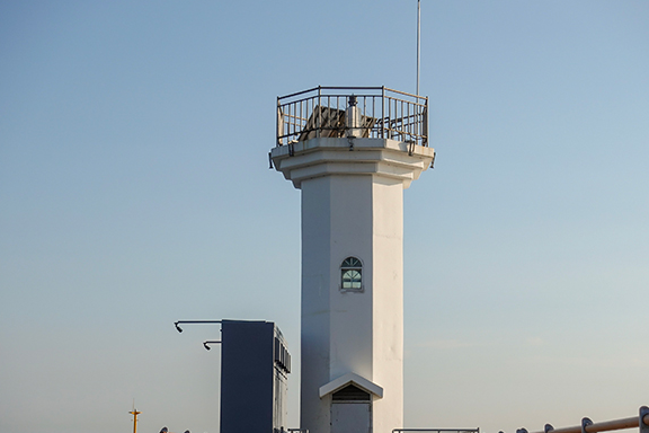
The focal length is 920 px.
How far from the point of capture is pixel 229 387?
945 inches

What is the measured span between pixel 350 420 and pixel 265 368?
3.13 metres

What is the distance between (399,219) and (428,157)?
2.11 meters

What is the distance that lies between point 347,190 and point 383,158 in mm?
1396

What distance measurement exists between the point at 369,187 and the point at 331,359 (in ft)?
16.7

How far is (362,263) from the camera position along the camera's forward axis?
26370 mm

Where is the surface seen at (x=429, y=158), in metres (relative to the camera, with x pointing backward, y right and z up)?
(-27.76, 3.18, 1.75)

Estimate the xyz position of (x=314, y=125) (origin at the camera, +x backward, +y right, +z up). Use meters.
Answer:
(-27.97, -0.29, 2.75)

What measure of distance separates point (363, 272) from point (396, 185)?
2.95m

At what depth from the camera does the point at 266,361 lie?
24.0 meters

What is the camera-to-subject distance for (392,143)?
88.2 feet

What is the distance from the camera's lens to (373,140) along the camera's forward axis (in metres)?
26.7

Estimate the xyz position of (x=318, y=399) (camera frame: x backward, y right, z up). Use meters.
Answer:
(-25.77, -0.17, -5.13)

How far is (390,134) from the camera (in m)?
27.8

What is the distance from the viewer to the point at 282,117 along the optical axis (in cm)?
2830

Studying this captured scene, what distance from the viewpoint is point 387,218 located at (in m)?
27.0

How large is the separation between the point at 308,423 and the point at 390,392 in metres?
2.46

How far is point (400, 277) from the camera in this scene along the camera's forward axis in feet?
88.5
